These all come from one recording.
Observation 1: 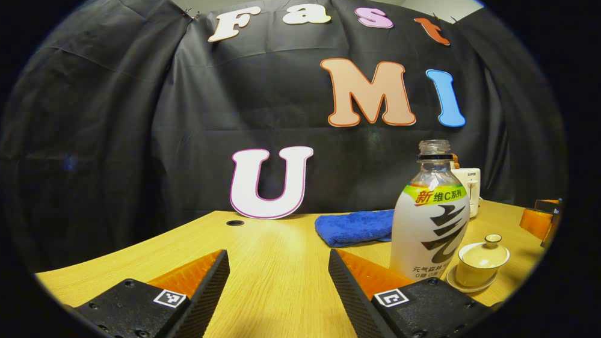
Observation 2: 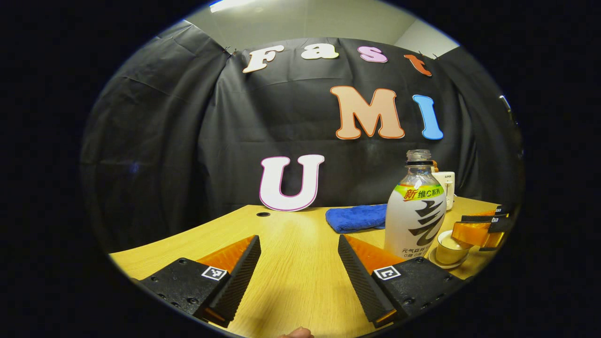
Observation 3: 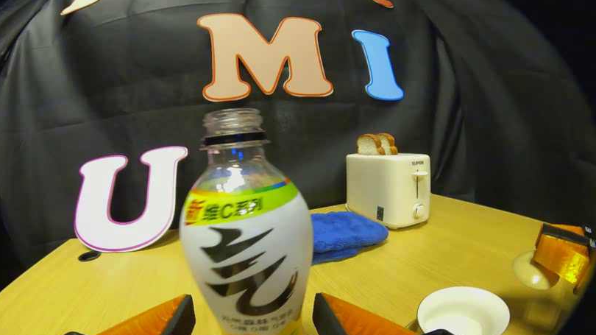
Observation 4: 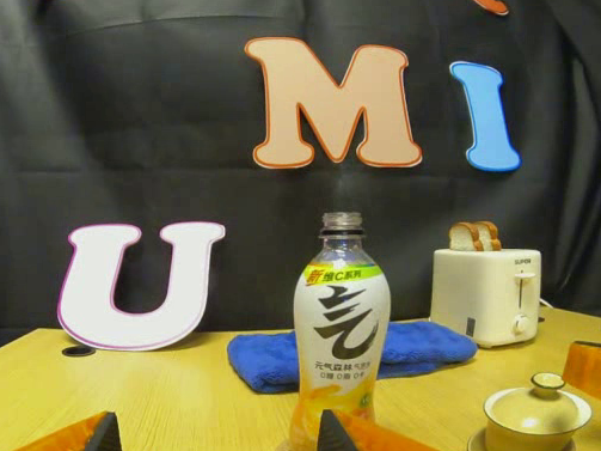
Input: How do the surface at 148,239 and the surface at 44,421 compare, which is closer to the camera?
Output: the surface at 44,421
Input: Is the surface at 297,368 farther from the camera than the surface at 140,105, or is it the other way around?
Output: the surface at 140,105
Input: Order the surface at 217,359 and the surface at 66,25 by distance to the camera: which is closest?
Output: the surface at 217,359
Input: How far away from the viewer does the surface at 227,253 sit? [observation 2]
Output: approximately 3.7 inches
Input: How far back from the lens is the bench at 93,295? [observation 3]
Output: approximately 7.0 inches
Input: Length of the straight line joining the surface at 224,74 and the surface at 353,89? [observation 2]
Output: approximately 30.5 inches
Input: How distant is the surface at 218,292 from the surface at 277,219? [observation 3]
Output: approximately 1.7 inches
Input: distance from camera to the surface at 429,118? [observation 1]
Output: approximately 26.1 inches
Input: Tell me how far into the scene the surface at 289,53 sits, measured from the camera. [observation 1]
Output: approximately 26.5 inches
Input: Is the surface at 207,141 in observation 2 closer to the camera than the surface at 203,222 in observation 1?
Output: no
